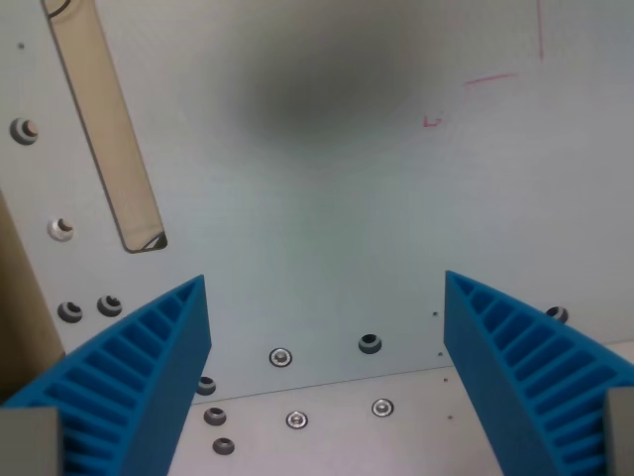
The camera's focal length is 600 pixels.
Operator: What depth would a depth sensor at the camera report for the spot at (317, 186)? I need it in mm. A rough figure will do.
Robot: Approx. 416 millimeters.
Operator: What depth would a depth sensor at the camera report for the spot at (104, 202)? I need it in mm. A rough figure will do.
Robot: Approx. 419 millimeters.
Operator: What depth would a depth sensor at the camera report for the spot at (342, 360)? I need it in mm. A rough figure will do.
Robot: Approx. 472 millimeters.
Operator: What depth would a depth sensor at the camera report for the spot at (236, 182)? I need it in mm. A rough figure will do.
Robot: Approx. 414 millimeters.
